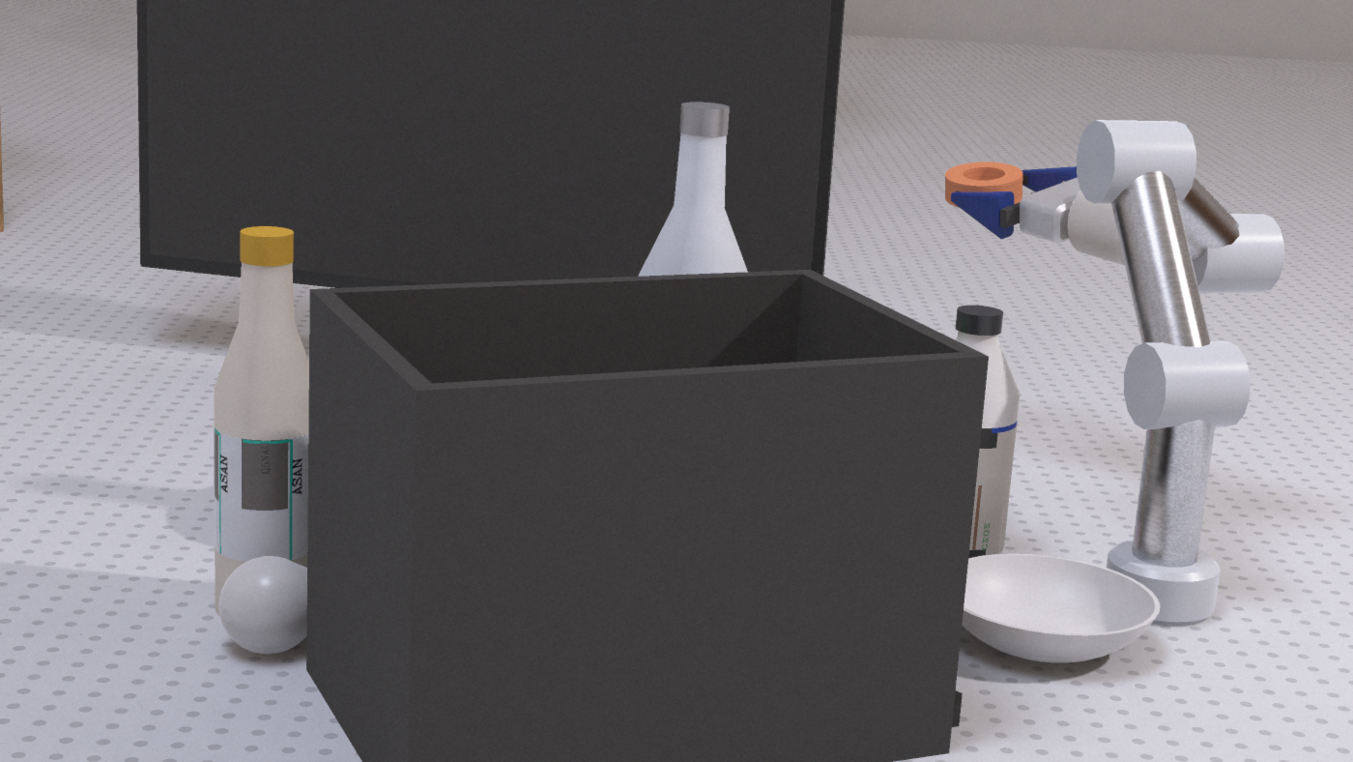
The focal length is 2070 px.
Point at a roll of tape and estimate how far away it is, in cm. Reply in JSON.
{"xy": [984, 179], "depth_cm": 159.0}
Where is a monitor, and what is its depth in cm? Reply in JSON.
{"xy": [475, 132], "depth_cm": 166.7}
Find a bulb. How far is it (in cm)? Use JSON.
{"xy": [266, 604], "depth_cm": 115.2}
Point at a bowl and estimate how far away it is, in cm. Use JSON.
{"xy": [1053, 607], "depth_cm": 130.0}
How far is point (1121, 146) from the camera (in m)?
1.318
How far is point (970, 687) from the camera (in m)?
1.193
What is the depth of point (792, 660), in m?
1.050
